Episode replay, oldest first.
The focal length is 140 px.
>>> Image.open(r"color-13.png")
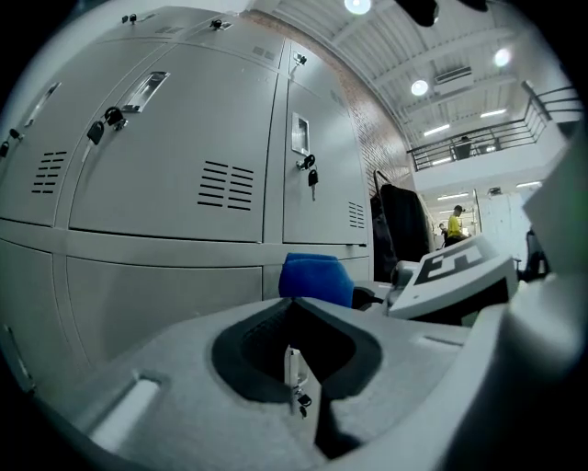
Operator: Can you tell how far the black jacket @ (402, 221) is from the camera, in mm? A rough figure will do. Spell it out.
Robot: Eight hundred sixty-four millimetres
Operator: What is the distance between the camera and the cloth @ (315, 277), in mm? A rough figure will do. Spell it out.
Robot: One hundred forty millimetres
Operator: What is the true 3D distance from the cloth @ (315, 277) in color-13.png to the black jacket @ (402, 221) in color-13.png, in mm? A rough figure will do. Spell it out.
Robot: One thousand sixty-nine millimetres
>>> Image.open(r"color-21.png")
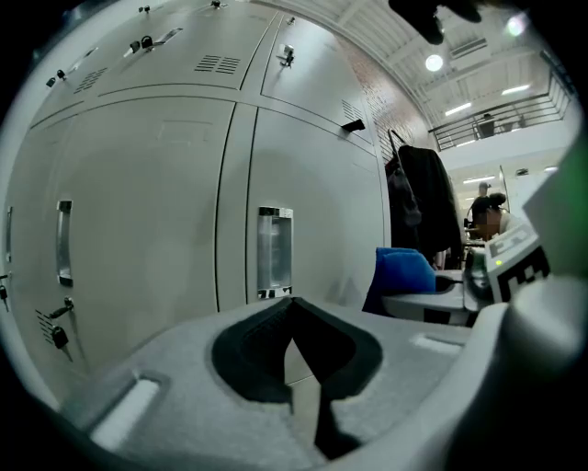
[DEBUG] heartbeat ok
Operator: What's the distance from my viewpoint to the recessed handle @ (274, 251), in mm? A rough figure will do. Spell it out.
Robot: One hundred fifty-nine millimetres
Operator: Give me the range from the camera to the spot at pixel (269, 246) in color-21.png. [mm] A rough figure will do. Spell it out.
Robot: One hundred fifty-six millimetres
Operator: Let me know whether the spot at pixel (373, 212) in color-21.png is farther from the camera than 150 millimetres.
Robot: Yes
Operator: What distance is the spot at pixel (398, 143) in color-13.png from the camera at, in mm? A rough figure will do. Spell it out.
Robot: Two thousand eight hundred two millimetres
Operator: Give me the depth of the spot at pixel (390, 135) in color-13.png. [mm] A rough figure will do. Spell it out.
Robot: Two thousand four hundred fifty-eight millimetres
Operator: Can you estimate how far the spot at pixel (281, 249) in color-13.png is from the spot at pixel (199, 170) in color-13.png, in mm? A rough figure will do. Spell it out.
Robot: One hundred fifty-three millimetres
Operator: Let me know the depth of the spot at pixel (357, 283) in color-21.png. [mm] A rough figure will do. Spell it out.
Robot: Two hundred eighteen millimetres
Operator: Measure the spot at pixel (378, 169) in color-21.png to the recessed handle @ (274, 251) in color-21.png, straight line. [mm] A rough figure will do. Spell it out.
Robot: Two hundred eighty-five millimetres
